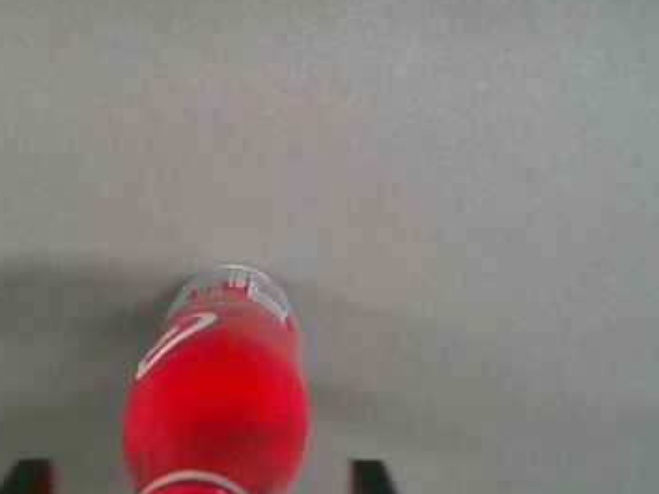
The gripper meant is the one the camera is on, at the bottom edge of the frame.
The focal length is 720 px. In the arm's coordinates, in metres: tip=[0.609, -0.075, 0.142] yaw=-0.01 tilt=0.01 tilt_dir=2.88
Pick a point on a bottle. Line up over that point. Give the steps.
Bottle: at (213, 439)
Where the gripper would land: (191, 489)
Gap right in the image: about 0.005 m
Gap up in the image: about 0.012 m
Image right, in the arm's axes = (cos(yaw), sin(yaw)) = (cos(-0.01), sin(-0.01)) = (1.000, -0.010)
Image up, in the arm's axes = (-sin(yaw), cos(yaw)) = (0.010, 1.000)
Move = gap right * image right + gap up * image up = 0.005 * (1.000, -0.010) + 0.012 * (0.010, 1.000) = (0.005, 0.012) m
Target = tip + move = (0.609, -0.075) + (0.005, 0.012) = (0.614, -0.063) m
Length of the move = sqrt(0.005^2 + 0.012^2) = 0.013 m
Lined up before moving (within 0.02 m)? 0.013 < 0.02, so yes
